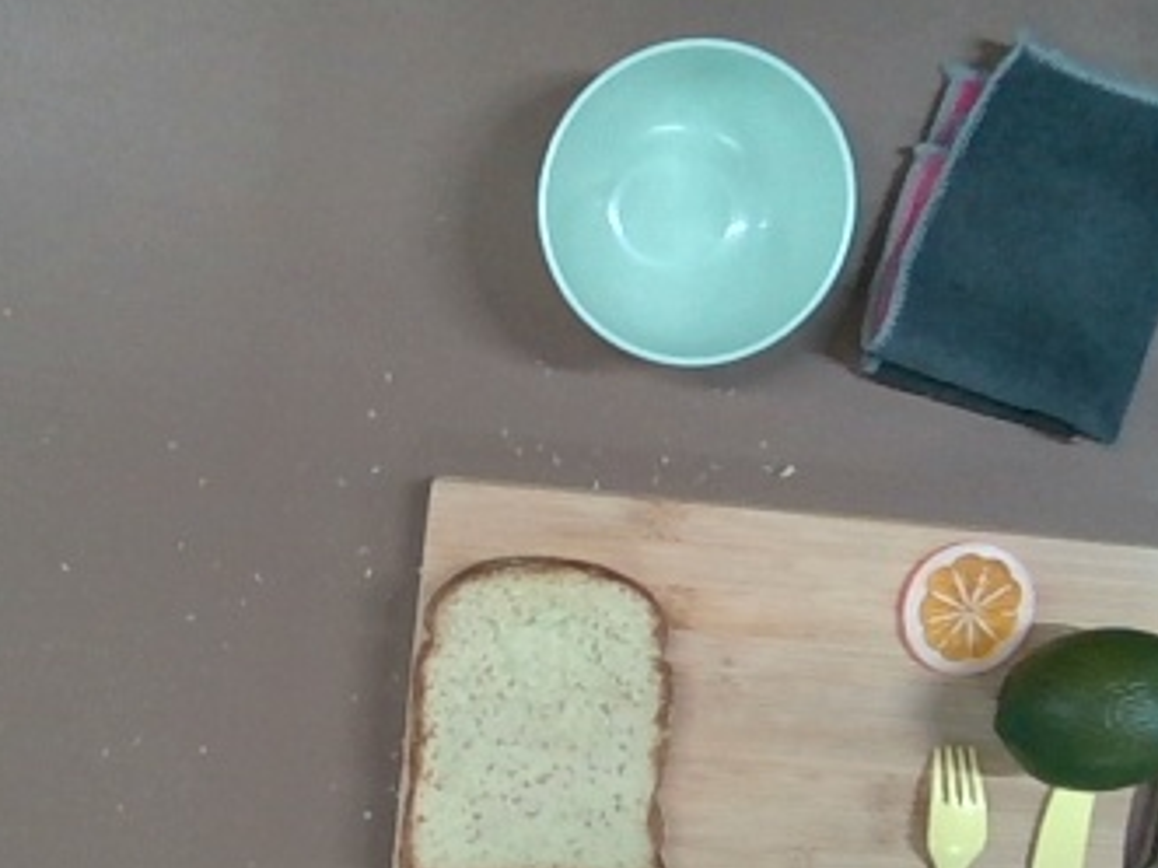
Determine whether the blue bowl at (x=697, y=187) is narrower than 16 centimeters.
[A] No
[B] Yes
B

Along the viewing direction, how far away is the blue bowl at (x=697, y=187)?
[A] 54 centimeters
[B] 97 centimeters
A

